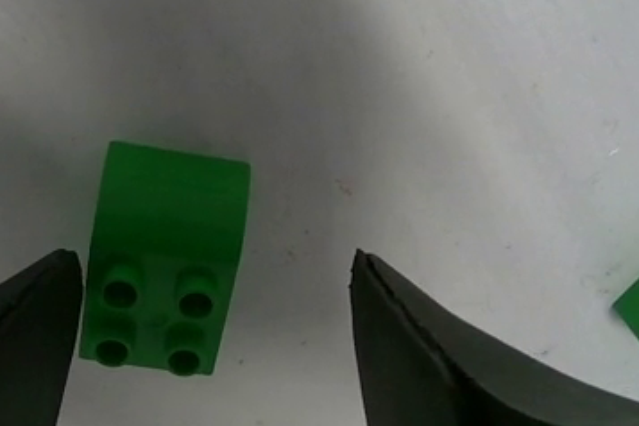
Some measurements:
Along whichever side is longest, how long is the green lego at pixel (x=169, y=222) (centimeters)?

Approximately 4.9 cm.

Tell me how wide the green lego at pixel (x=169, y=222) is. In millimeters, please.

Just about 31 mm.

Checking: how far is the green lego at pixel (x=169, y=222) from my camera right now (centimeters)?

I'd estimate 14.5 cm.

